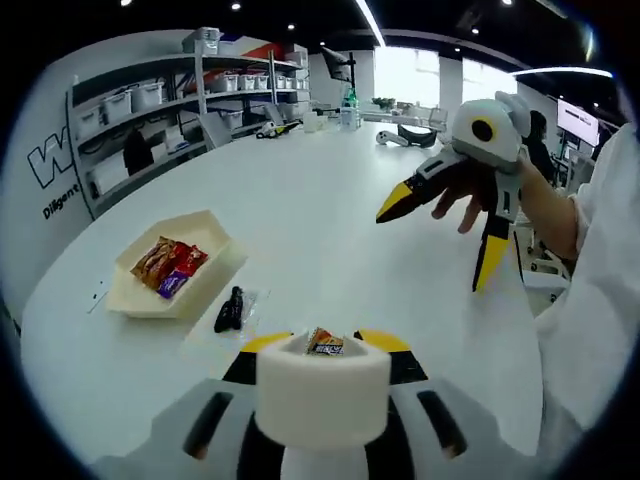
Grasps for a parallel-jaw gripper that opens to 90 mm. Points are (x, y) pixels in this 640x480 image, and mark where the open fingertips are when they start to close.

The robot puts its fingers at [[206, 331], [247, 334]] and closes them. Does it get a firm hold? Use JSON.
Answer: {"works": false, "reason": "slips"}

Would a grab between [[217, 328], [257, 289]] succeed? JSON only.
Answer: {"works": false, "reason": "slips"}

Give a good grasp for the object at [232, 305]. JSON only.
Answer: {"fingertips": [[217, 308], [255, 315]]}

